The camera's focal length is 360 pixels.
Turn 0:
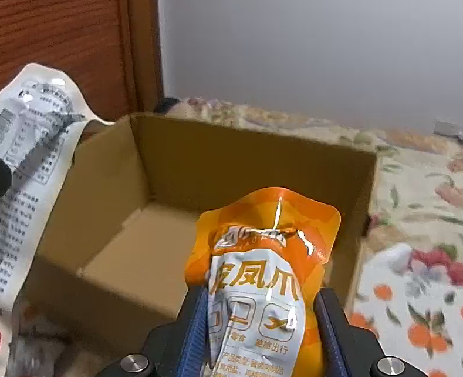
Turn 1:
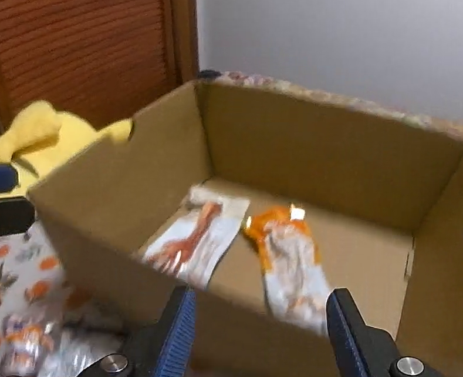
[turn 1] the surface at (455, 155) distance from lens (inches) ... 11
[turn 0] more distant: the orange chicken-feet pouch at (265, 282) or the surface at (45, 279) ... surface at (45, 279)
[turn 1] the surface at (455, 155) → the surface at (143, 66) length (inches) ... 43
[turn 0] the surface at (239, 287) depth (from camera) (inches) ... 4
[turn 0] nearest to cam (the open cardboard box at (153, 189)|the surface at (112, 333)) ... surface at (112, 333)
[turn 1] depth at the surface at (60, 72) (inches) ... 35
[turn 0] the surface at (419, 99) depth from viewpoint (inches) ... 72
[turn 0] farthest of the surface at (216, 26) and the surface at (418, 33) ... surface at (216, 26)
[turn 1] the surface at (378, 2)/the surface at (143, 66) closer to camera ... surface at (143, 66)
